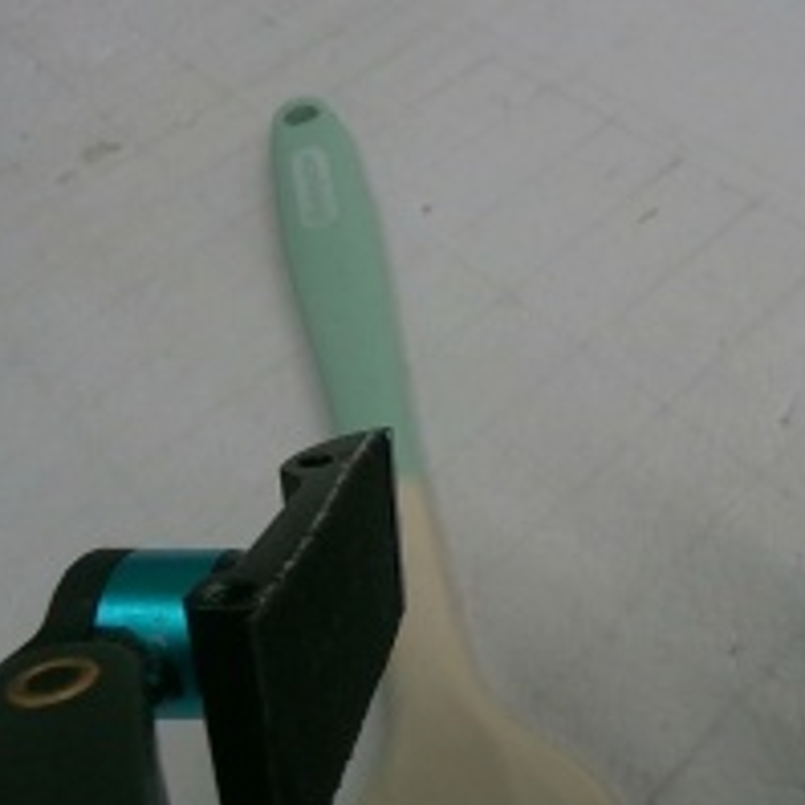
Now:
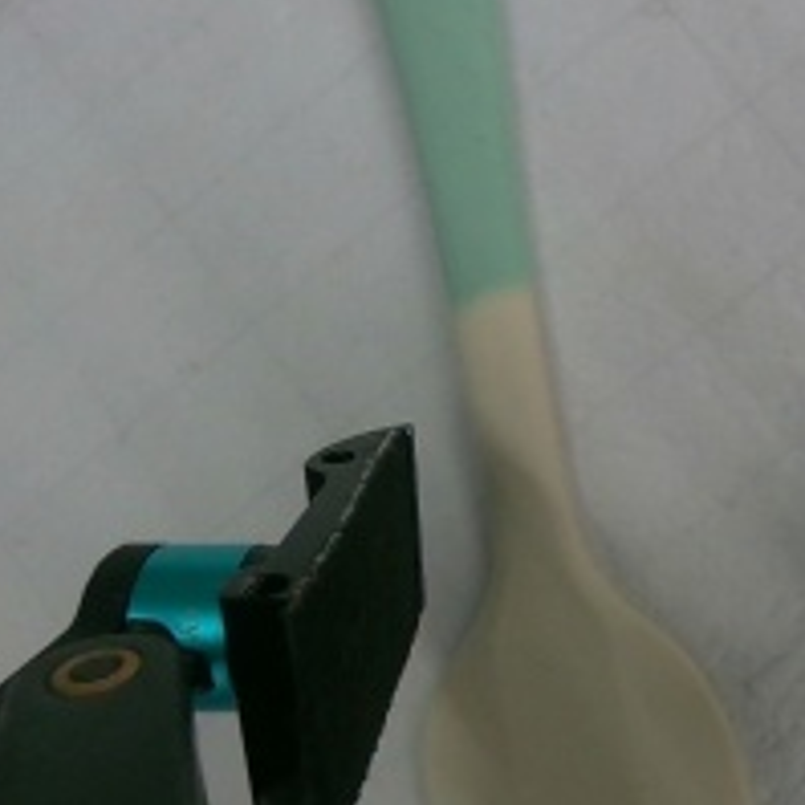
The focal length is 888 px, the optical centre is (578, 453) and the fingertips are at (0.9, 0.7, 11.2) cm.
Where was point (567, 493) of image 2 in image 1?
[457, 644]
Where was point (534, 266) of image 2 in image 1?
[423, 471]
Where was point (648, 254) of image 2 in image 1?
[515, 453]
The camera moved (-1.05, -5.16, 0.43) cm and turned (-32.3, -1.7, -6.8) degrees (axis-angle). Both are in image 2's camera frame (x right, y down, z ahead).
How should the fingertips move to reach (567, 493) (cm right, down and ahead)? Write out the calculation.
Same point in image 1: (457, 644)
Lens distortion: small
Without the rotation = (457, 644) rotated by (32.3, 1.7, 6.8) degrees = (488, 113)
Shift in y = 113 − 493 = -380 px
Pixels from centre = 113 − 453 = -340 px
Depth = (focal length × move down − pixels from centre × move ahead) / shift = (888 × (-5.16) − (-340) × 0.43) / (-380) = (-4582.08 − (-146.2)) / (-380) = -4435.88 / (-380) = 11.7 cm
Right of the camera = (x − centre x) × depth / focal length = (567 − 578) × 11.7 / 888 = -0.1 cm
Down from the camera = (y − centre y) × depth / focal length = (493 − 453) × 11.7 / 888 = 0.5 cm
Offset = (right, down, depth) − fingertips = (-0.1, 0.5, 11.7) − (0.9, 0.7, 11.2) = (-1.0, -0.2, 0.5) cm
If I closed now, would that point be between the fingertips? yes
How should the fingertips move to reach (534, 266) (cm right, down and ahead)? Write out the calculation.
Same point in image 1: (423, 471)
Lens distortion: small
Without the rotation = (423, 471) rotated by (32.3, 1.7, 6.8) degrees = (459, -103)
Shift in y = -103 − 266 = -369 px
Pixels from centre = -103 − 453 = -556 px
Depth = (focal length × move down − pixels from centre × move ahead) / shift = (888 × (-5.16) − (-556) × 0.43) / (-369) = (-4582.08 − (-239.08)) / (-369) = -4343 / (-369) = 11.8 cm
Right of the camera = (x − centre x) × depth / focal length = (534 − 578) × 11.8 / 888 = -0.6 cm
Down from the camera = (y − centre y) × depth / focal length = (266 − 453) × 11.8 / 888 = -2.5 cm
Offset = (right, down, depth) − fingertips = (-0.6, -2.5, 11.8) − (0.9, 0.7, 11.2) = (-1.5, -3.2, 0.6) cm
If I closed now, would that point be between the fingertips? no
